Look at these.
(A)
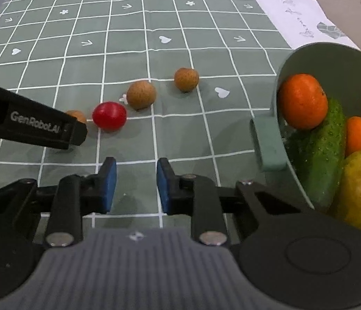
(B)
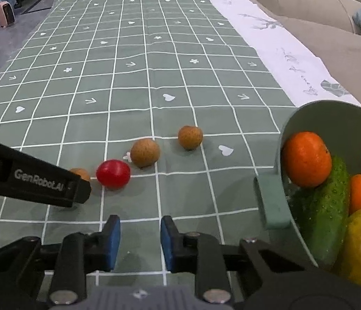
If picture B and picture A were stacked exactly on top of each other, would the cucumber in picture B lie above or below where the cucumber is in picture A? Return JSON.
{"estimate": "below"}
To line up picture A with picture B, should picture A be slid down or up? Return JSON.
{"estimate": "down"}
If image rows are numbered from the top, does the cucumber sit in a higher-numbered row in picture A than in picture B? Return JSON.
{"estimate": "no"}
